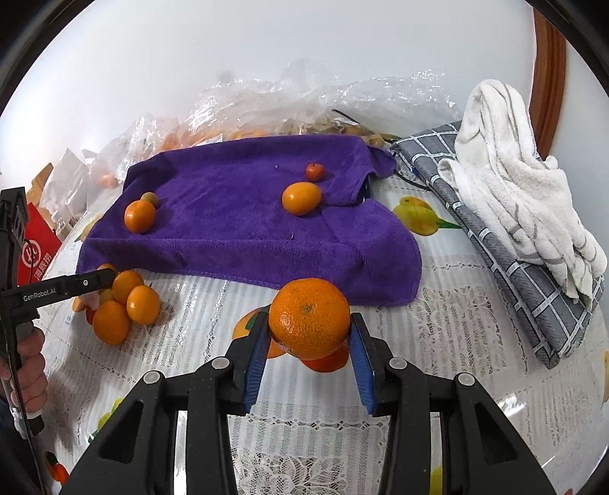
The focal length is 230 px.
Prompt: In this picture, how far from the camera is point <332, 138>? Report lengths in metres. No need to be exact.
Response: Point <332, 138> sits about 0.28 m away.

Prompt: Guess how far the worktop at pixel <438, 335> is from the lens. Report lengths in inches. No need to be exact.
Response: The depth is 6 in.

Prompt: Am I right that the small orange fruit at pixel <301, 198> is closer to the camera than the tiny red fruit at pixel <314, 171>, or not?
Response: Yes

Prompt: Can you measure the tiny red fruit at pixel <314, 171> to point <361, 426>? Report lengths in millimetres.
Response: Somewhere around 246 mm.

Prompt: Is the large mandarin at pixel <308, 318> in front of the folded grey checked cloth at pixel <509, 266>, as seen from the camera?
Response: Yes

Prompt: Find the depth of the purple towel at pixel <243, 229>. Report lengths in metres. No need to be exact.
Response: Roughly 0.22 m.

